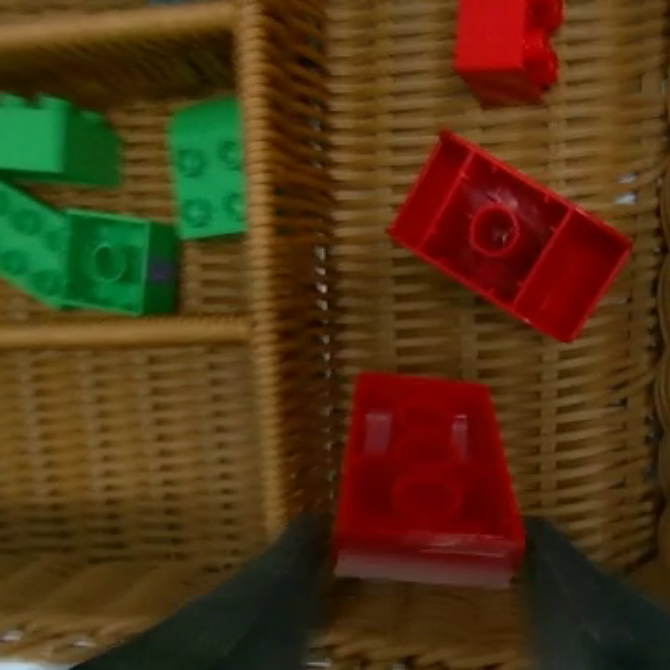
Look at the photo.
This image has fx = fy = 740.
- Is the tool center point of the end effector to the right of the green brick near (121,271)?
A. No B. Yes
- B
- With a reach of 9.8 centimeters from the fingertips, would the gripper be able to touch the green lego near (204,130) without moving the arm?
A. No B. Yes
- A
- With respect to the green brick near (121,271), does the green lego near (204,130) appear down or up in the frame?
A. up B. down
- A
